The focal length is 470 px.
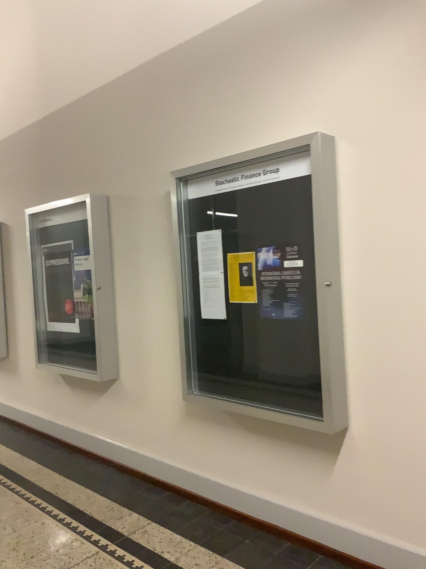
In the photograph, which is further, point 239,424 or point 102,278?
point 102,278

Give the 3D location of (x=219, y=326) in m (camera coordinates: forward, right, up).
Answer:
(2.93, 0.05, -0.30)

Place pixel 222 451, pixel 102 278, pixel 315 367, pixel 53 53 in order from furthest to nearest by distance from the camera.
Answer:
pixel 53 53 > pixel 102 278 > pixel 222 451 > pixel 315 367

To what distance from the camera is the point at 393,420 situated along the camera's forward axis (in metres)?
2.27

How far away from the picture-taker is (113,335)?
3.76m

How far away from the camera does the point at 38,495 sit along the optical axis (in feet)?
11.2

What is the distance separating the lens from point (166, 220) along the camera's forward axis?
3312mm

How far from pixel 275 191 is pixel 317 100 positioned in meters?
0.51

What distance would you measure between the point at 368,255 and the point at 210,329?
3.61 ft

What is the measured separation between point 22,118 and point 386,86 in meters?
3.48

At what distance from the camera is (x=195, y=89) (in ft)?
10.0

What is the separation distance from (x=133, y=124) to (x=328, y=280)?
6.63 ft

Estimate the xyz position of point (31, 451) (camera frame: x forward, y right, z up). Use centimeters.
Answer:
(421, -161, -153)

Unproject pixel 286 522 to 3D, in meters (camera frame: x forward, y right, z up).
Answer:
(2.68, 0.42, -1.38)

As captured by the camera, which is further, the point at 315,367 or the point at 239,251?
the point at 239,251

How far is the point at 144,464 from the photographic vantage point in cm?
360

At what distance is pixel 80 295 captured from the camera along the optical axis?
13.2 feet

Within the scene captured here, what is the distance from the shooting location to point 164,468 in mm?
3453

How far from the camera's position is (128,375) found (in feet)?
12.2

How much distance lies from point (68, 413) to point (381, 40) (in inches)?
148

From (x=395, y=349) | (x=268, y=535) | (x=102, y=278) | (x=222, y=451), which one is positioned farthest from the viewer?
(x=102, y=278)

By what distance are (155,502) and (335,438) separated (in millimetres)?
1391
